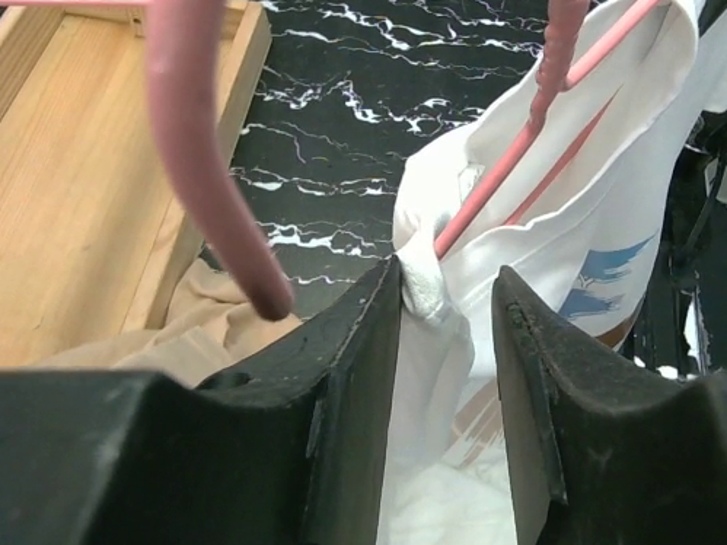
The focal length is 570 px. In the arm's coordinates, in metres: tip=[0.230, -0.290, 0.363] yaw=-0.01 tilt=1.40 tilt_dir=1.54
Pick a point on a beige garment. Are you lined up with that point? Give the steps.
Beige garment: pixel (214, 330)
Spot straight below the gripper: (443, 280)
Offset right in the picture ≈ -0.139 m
Offset up in the picture ≈ 0.076 m (measured parallel to the ground, though from here the point appears below the landing spot)
Picture right, in the arm's axes = (cos(yaw), sin(yaw)) = (cos(-0.01), sin(-0.01)) = (1.000, -0.010)
Picture up, in the arm's axes = (-sin(yaw), cos(yaw)) = (0.010, 1.000)
Move = offset right × picture right + offset up × picture up = -0.139 × (1.000, -0.010) + 0.076 × (0.010, 1.000) = (-0.138, 0.077) m
Goal = tip + move = (0.230, -0.290) + (-0.138, 0.077) = (0.092, -0.213) m
Length of the move = √((-0.138)² + 0.077²) = 0.158 m
Lined up (within 0.02 m)? 0.158 ≥ 0.02, so no
